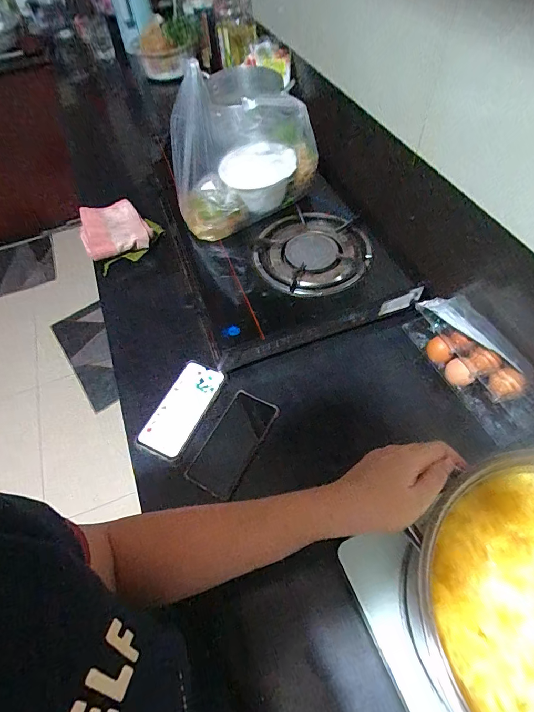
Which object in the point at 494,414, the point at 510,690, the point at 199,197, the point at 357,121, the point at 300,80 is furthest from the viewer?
the point at 300,80

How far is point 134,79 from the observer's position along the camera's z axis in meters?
1.433

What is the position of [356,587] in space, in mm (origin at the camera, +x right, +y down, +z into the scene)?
(100, 260, 422)

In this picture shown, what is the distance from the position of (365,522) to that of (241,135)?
600 mm

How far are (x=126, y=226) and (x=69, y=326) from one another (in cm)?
120.8

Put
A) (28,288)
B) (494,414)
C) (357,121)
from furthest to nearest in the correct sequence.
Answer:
(28,288) > (357,121) > (494,414)

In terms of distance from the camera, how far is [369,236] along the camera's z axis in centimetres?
66.1

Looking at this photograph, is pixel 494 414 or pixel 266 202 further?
pixel 266 202

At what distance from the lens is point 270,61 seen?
0.891 m

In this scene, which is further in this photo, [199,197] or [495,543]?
[199,197]

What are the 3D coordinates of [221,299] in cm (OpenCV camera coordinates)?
(-11.0, -13.4, 89.6)

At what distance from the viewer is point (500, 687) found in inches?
11.46

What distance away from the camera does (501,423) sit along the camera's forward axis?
56.1cm

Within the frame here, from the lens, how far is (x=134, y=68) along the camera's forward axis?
136.1 centimetres

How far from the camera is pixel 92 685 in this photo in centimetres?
18.6

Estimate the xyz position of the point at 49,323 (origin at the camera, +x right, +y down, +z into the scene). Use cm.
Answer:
(-113.6, -16.9, 195.9)

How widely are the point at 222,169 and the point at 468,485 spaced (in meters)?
0.620

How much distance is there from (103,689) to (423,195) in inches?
28.76

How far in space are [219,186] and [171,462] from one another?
0.461 m

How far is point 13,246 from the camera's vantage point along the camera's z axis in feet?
6.818

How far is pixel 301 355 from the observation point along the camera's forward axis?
64.4cm

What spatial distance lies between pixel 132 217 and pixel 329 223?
1.562 ft

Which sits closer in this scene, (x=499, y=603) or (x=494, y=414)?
(x=499, y=603)
